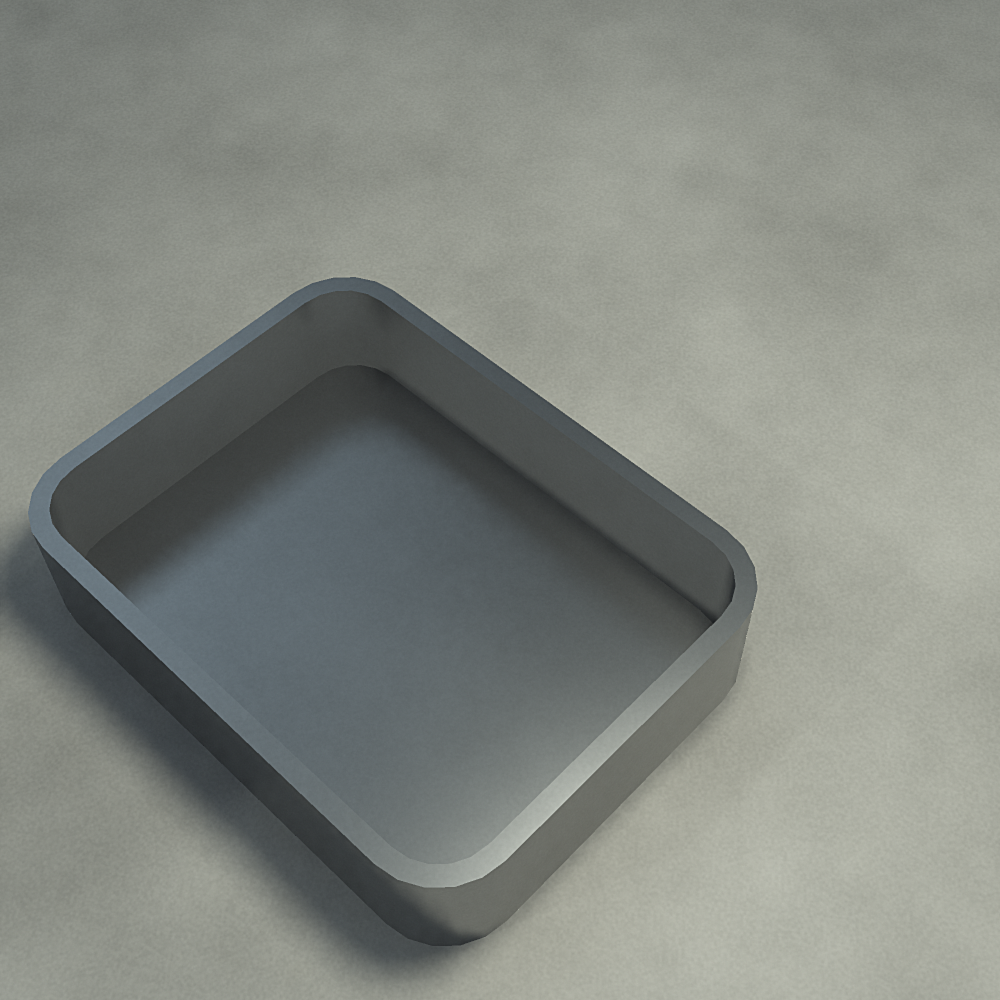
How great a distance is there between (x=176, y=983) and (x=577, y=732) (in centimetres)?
8.6

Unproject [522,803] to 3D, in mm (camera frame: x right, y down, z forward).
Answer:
(4, 56, 281)

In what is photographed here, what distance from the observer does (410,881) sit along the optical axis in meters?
0.247

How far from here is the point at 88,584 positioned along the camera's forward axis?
0.282 meters

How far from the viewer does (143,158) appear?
0.392 metres

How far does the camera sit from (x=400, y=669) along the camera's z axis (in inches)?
11.75

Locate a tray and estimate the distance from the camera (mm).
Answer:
(398,599), 308 mm

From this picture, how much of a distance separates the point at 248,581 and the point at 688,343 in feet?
0.383

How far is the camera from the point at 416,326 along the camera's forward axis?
0.319m

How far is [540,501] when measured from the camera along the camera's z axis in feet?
1.057

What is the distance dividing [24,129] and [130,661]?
175mm

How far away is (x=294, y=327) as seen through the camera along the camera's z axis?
12.83 inches

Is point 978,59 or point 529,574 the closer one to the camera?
point 529,574

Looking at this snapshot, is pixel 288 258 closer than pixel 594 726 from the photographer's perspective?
No

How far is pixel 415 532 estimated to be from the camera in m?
0.318

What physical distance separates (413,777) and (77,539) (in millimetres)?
87

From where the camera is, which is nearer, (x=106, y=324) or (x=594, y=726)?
(x=594, y=726)

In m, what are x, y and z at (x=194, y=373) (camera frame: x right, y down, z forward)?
(-0.063, -0.026, 0.312)
